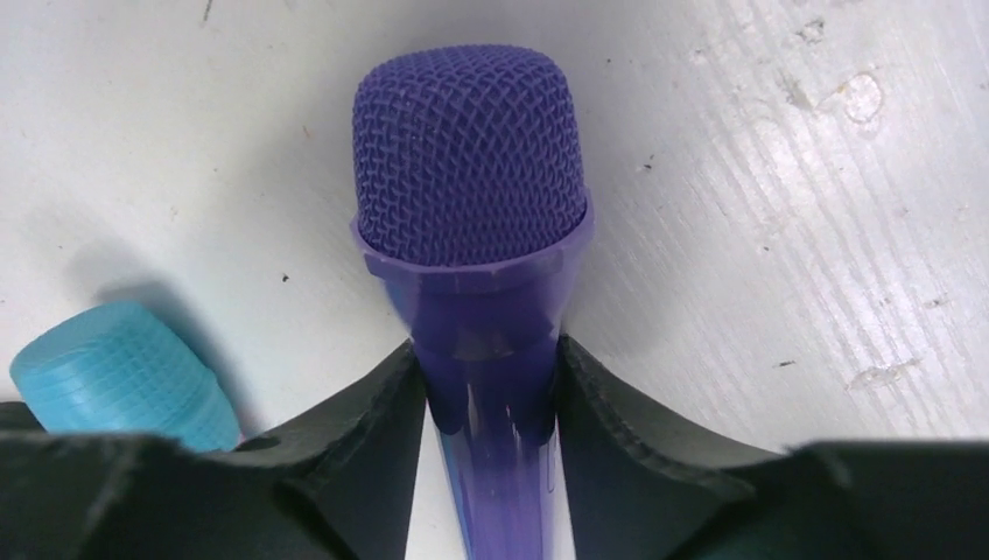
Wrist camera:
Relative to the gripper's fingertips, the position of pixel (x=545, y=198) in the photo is higher.
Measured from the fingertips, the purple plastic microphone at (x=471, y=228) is 6 cm away.
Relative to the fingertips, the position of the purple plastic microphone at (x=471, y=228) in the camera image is higher.
